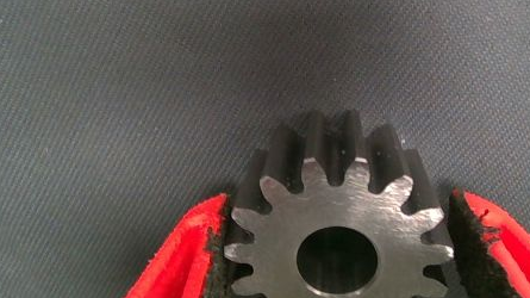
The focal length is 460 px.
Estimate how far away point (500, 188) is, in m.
0.103
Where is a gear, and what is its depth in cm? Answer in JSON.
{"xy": [336, 212], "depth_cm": 7.8}
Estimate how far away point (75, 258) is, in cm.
11.8
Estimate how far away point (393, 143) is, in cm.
8.9
